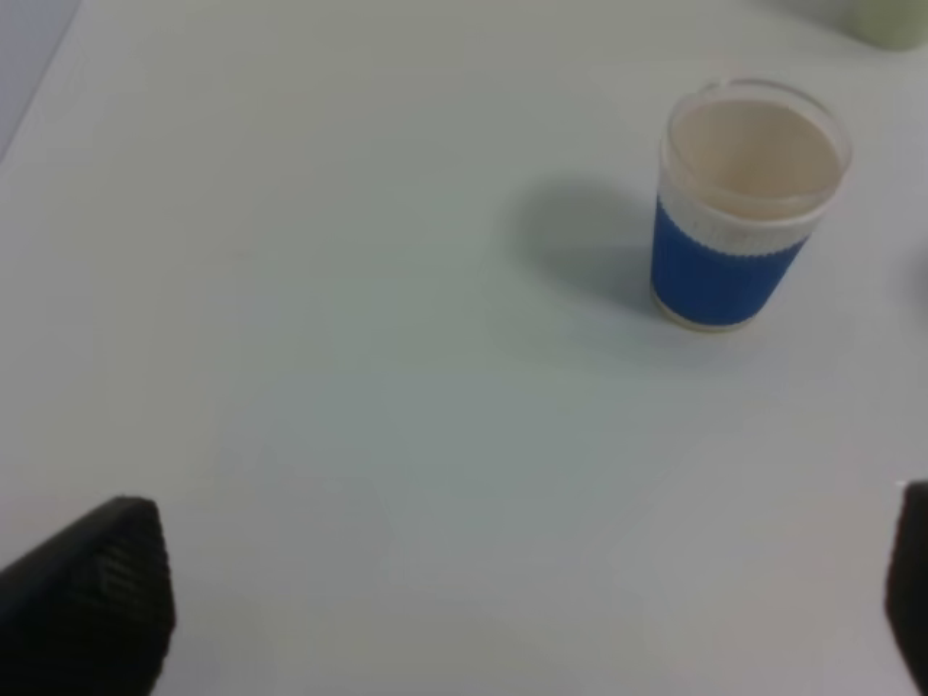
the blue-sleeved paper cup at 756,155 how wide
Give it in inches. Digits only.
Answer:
2.4
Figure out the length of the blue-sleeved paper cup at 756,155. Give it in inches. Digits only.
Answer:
4.2
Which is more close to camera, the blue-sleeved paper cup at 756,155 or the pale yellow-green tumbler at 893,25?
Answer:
blue-sleeved paper cup
